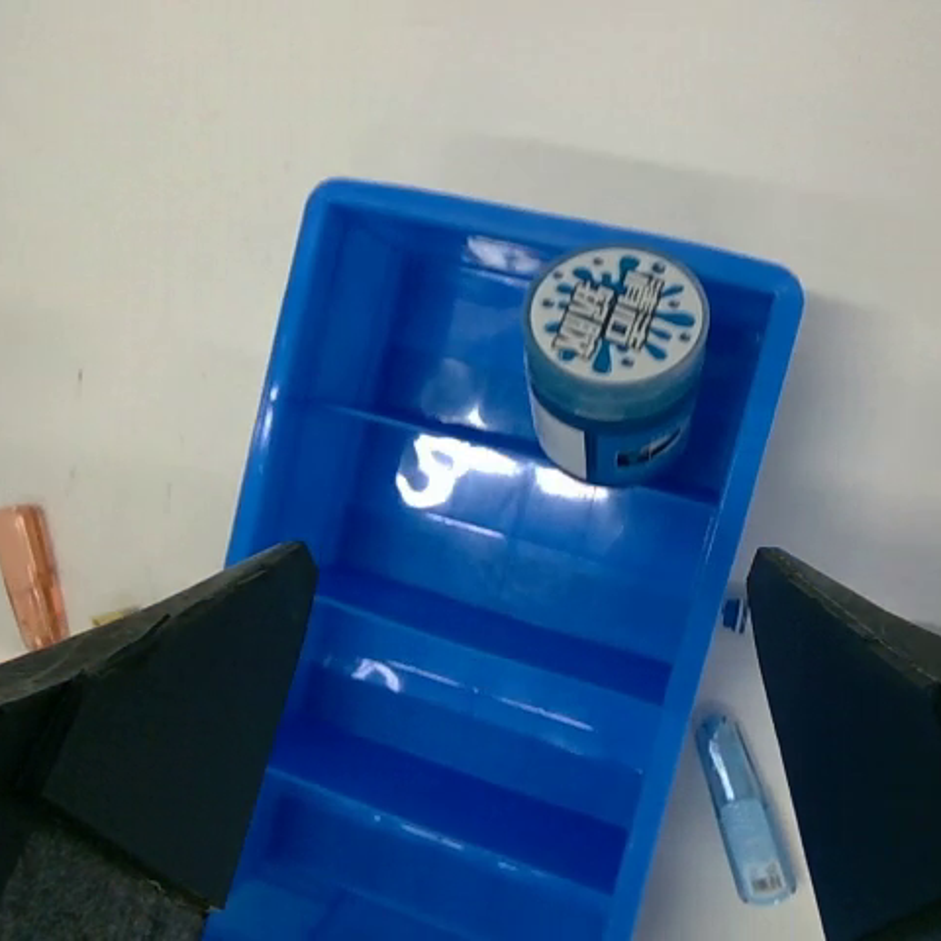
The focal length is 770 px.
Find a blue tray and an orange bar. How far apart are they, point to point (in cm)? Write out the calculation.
Blue tray: at (475, 755), depth ≈ 37.9 cm
Orange bar: at (18, 528), depth ≈ 42.5 cm
Offset in the image plane ≈ 28.2 cm
Depth offset = 42.5 − 37.9 = 4.6 cm
Straight-line distance = √(offset in the image plane² + depth offset²) = √(28.2² + 4.6²) = 28.6 cm
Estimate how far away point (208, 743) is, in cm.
10.8
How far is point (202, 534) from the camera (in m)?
0.41
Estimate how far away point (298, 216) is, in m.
0.40
